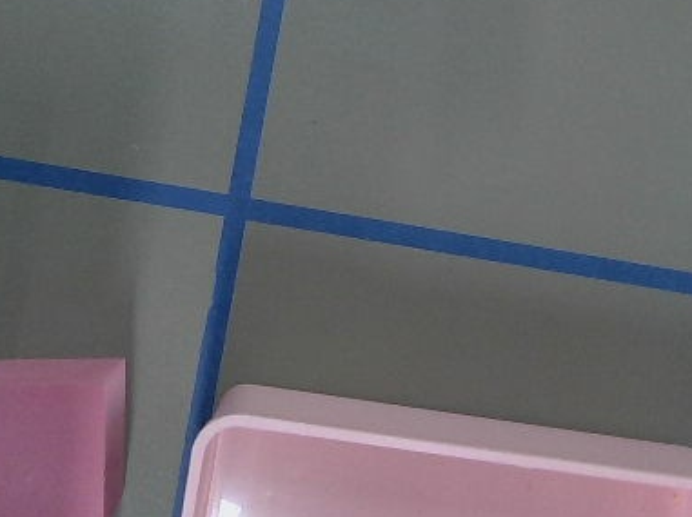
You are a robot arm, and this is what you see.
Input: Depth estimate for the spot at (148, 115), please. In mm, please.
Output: About 369 mm from the camera.
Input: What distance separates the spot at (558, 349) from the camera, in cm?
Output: I'd estimate 40.3 cm.
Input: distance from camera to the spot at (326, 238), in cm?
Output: 38.4 cm or so.
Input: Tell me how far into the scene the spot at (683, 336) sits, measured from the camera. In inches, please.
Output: Looks like 16.2 in.
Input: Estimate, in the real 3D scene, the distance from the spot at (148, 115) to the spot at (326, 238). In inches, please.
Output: About 3.9 in, straight-line.
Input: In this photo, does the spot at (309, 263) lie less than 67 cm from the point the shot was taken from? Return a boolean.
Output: true
